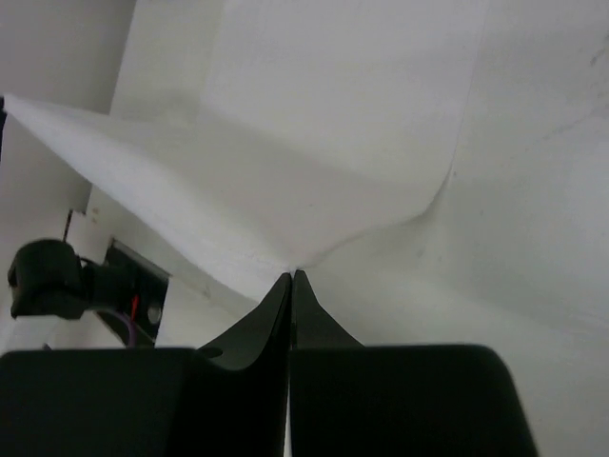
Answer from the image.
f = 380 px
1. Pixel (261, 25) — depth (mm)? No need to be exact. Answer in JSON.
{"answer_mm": 407}
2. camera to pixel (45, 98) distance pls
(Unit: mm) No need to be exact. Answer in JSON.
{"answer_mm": 662}
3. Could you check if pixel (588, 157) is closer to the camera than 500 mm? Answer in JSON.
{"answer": true}
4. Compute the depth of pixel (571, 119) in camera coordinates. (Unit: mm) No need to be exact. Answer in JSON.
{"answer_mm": 216}
